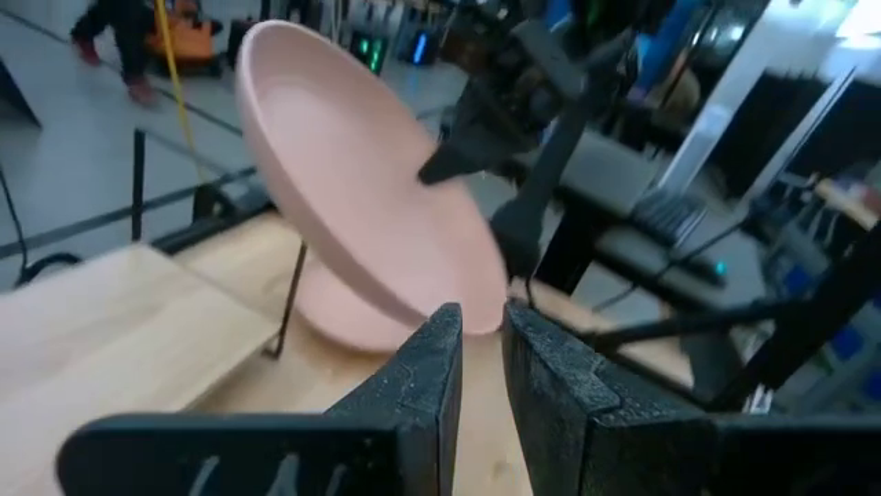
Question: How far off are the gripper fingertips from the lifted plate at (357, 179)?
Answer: 0.189 meters

